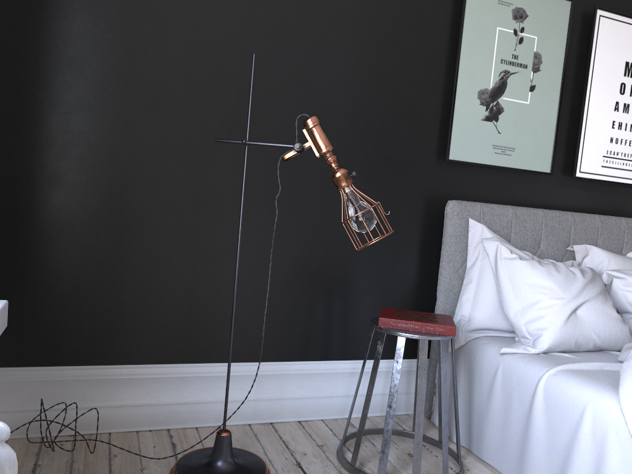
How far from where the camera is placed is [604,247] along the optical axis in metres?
3.52

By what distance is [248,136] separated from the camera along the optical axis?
2.24 metres

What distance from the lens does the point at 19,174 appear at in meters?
2.46

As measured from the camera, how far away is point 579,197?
143 inches

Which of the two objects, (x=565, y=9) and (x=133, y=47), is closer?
(x=133, y=47)

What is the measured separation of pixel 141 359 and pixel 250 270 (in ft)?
2.31

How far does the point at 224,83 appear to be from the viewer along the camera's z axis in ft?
8.97

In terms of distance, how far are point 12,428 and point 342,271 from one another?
1792 millimetres

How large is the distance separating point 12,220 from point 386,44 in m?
2.09

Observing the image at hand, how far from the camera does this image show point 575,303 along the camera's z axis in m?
2.71

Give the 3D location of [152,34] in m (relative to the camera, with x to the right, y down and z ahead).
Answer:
(-0.77, -1.01, 2.59)

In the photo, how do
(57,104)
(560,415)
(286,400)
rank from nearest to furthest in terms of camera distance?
(560,415) < (57,104) < (286,400)

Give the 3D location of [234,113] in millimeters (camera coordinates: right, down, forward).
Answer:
(-411, -679, 2770)

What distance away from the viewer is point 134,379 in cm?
272

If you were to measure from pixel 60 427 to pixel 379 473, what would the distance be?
4.96 ft

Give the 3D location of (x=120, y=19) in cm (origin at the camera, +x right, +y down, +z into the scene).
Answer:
(-91, -106, 254)

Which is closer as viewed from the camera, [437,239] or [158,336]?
[158,336]

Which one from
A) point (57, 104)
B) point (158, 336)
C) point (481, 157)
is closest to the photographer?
point (57, 104)

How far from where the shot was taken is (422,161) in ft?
10.4

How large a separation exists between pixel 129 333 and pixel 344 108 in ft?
5.33

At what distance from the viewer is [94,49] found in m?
2.51

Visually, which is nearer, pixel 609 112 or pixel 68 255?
pixel 68 255

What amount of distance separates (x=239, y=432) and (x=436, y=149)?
1920 mm
